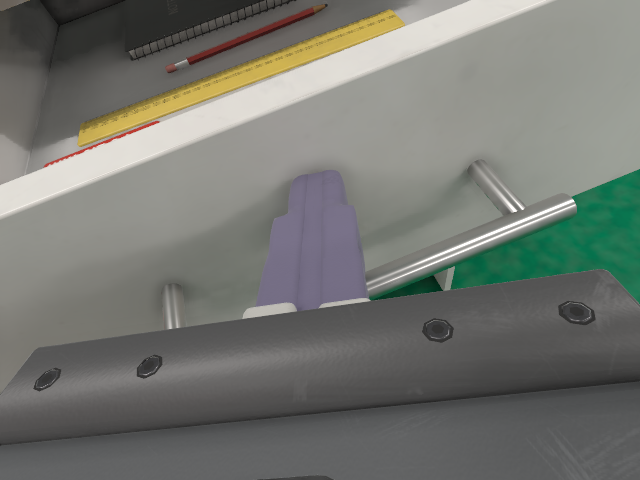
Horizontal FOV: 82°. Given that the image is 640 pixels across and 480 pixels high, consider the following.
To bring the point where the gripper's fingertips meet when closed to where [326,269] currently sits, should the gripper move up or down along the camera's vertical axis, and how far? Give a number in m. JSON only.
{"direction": "down", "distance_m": 0.027}

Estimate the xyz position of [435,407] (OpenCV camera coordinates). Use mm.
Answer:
(16, 23, 49)

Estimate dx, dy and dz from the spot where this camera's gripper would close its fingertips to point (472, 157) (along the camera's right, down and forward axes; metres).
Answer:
(0.072, -0.020, 0.023)

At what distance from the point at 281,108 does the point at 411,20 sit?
0.911ft

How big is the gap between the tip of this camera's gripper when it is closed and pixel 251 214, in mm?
31

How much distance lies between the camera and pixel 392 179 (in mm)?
168

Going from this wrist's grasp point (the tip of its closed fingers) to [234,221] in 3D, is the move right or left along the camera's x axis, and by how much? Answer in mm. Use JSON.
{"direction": "left", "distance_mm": 37}

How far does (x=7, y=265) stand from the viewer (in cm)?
13.5

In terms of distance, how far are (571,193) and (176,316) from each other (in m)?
0.246

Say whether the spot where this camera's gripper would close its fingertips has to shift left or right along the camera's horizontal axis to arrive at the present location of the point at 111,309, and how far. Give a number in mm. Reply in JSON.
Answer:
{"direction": "left", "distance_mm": 100}

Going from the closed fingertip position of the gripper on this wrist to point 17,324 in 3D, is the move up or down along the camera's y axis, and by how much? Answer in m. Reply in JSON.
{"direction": "down", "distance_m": 0.057}

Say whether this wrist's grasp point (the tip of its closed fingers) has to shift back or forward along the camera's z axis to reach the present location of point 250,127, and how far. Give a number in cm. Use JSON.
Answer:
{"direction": "back", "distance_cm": 2.8}

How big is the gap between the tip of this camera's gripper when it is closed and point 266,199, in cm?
2.3

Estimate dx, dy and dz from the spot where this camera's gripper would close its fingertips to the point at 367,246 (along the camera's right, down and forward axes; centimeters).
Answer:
(2.6, 2.3, 5.4)

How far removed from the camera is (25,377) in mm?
70

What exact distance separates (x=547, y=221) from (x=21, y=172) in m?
0.395

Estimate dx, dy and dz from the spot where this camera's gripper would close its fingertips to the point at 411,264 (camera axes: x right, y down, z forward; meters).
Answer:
(0.038, 0.029, 0.001)

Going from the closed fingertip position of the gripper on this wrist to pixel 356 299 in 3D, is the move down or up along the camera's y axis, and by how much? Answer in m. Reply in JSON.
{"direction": "down", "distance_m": 0.033}

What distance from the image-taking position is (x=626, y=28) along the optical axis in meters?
0.143

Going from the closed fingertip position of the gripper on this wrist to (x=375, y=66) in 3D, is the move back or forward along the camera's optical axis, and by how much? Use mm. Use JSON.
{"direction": "back", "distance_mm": 30}
